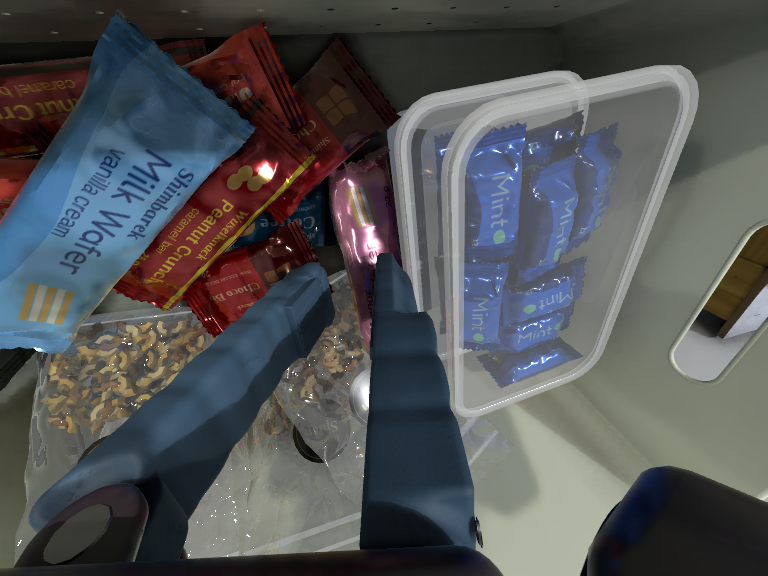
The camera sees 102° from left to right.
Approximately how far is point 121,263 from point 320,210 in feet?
0.355

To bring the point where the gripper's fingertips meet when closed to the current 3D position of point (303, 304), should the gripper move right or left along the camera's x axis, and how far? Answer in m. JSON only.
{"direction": "left", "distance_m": 0.036}

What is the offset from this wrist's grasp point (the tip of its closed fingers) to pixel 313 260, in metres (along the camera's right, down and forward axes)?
(-0.041, -0.013, 0.003)

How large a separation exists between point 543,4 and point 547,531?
293mm

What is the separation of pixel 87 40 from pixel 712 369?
585 millimetres

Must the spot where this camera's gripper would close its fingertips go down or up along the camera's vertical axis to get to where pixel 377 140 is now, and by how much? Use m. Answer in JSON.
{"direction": "up", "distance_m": 0.091}

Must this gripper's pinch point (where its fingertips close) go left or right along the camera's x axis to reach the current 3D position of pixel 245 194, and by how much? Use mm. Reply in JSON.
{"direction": "left", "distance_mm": 65}

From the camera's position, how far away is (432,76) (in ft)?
0.629

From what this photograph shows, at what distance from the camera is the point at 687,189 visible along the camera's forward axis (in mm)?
159

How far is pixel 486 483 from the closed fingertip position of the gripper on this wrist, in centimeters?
16.4

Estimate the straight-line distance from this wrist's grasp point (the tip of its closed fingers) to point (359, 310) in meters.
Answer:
0.025

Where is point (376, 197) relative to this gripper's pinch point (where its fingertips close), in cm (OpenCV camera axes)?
(-0.2, -5.3, 0.5)

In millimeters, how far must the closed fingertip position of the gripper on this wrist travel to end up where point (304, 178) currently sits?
72

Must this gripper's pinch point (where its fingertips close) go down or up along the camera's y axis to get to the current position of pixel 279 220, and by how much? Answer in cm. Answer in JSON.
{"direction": "up", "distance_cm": 3.5}

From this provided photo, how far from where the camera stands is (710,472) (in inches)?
7.08

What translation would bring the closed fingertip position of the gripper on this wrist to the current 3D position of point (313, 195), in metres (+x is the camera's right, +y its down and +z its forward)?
(-0.042, -0.054, 0.005)

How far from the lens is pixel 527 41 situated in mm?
197

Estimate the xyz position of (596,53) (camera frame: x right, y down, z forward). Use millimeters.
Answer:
(126, -139, 184)

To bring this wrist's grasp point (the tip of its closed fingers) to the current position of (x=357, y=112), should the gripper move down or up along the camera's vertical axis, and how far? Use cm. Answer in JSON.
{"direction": "up", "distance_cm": 9.0}

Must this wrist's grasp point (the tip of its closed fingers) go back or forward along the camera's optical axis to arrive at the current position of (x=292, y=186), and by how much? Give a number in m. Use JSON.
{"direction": "back", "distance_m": 0.022}
